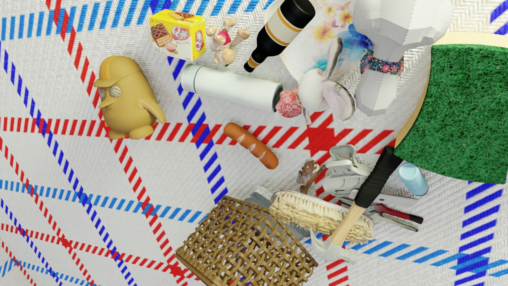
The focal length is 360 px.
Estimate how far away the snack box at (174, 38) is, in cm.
80.6
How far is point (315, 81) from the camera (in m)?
0.672
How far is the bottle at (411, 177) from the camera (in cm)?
75.7
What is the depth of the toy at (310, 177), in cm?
90.0
